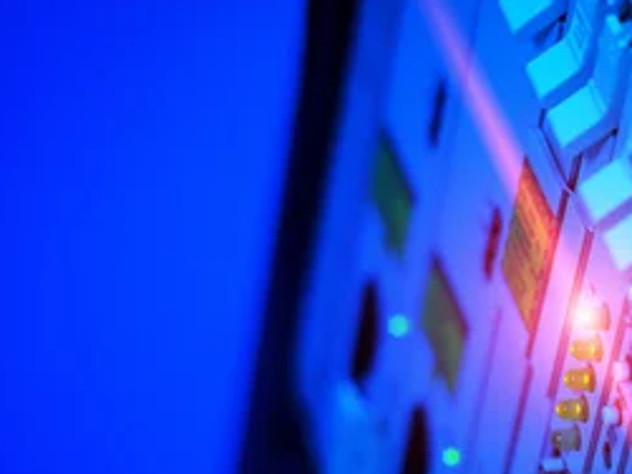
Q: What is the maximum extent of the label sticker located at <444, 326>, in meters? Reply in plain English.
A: About 0.039m.
